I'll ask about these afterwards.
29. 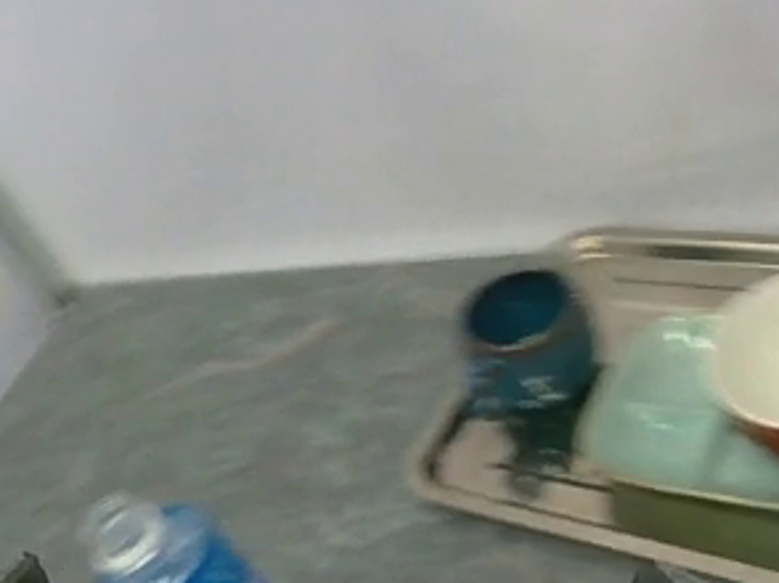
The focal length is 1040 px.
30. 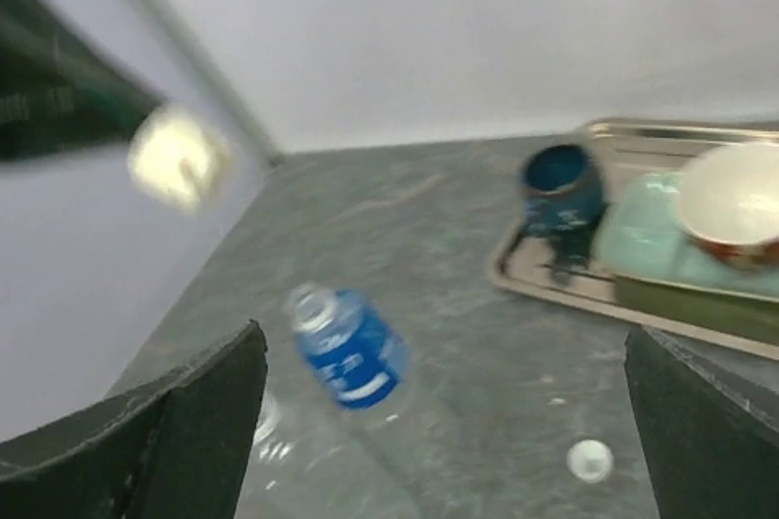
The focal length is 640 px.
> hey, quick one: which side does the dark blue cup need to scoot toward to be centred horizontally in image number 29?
left
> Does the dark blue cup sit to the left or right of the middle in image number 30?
right
